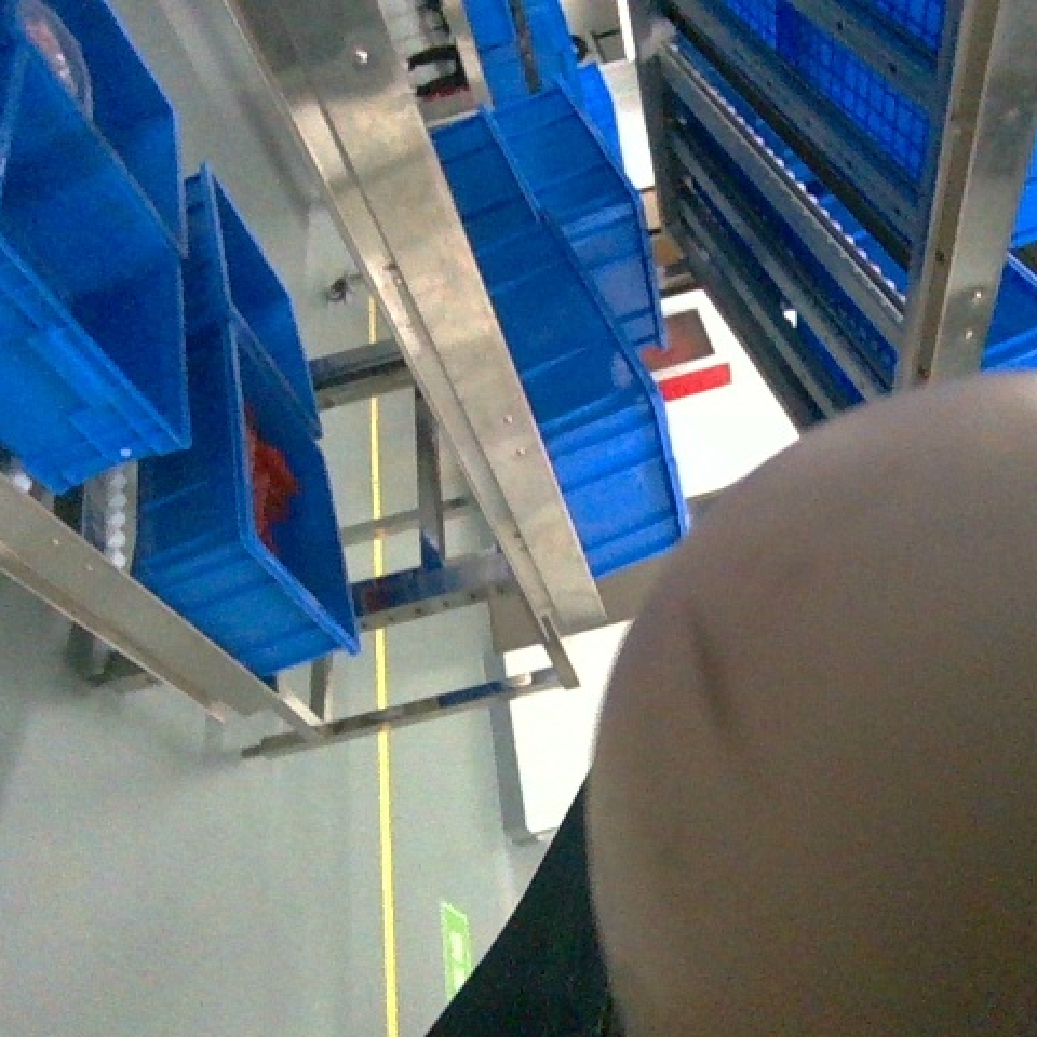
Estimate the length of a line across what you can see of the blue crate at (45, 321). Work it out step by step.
True span ≈ 51.3 cm
Endpoints: (28, 43), (57, 492)
Span in the image = √((57 − 28)² + (492 − 43)²) = 450 px
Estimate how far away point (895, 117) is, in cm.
95.4
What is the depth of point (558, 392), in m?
1.07
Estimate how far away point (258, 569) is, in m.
1.14
